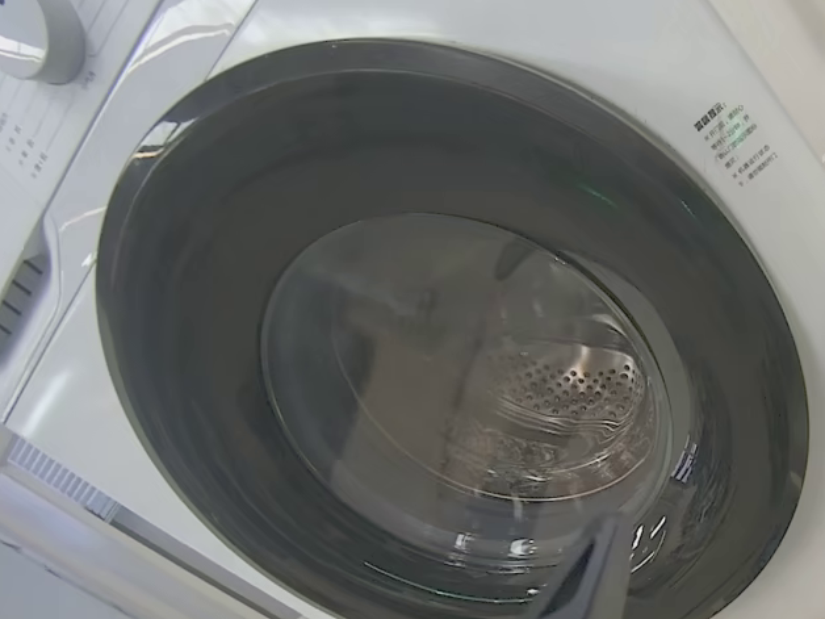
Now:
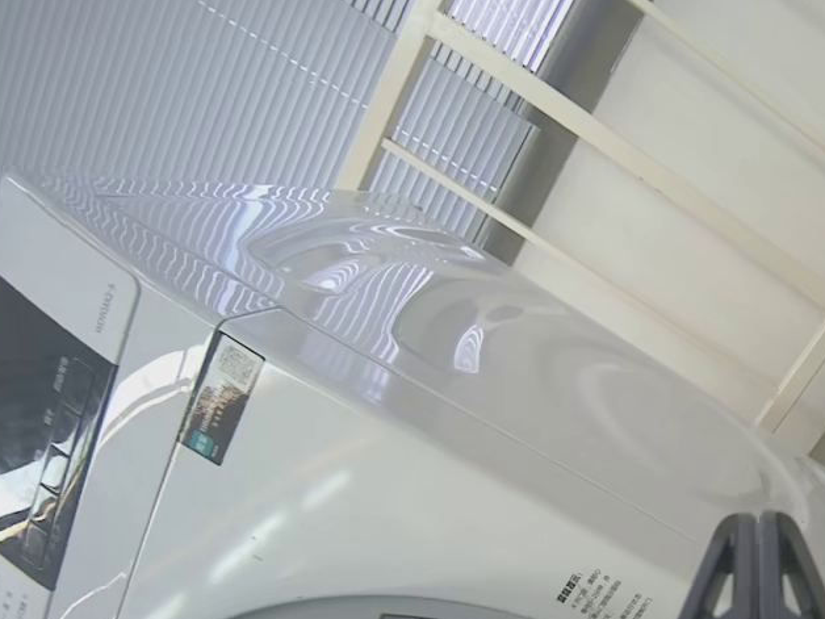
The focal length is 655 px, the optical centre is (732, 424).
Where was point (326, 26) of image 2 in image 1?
out of view
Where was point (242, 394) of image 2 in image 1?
out of view
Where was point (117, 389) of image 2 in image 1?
out of view
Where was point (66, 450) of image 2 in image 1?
out of view
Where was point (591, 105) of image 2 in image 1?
out of view
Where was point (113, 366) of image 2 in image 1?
out of view
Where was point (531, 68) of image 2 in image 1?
out of view
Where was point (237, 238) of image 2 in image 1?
out of view
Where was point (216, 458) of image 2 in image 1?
out of view
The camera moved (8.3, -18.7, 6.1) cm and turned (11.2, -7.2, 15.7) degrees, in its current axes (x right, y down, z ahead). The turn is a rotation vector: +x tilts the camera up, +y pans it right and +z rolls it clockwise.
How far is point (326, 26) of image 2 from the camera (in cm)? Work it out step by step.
Same point in image 1: out of view, so can't triangulate
Depth ≈ 106.7 cm
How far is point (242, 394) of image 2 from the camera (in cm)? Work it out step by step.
Same point in image 1: out of view, so can't triangulate
Depth ≈ 29.4 cm
